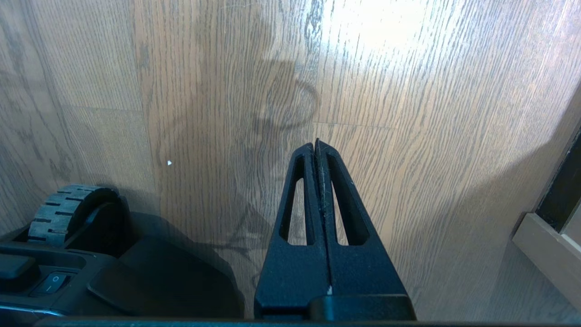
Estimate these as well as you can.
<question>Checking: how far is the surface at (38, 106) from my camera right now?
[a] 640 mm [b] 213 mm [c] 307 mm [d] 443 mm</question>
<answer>d</answer>
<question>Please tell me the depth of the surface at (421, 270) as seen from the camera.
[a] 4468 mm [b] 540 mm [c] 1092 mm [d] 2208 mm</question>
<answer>b</answer>
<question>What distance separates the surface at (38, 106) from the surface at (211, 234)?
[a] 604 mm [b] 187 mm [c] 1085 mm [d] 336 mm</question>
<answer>d</answer>
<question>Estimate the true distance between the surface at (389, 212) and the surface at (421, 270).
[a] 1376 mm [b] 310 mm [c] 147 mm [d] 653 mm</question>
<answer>c</answer>
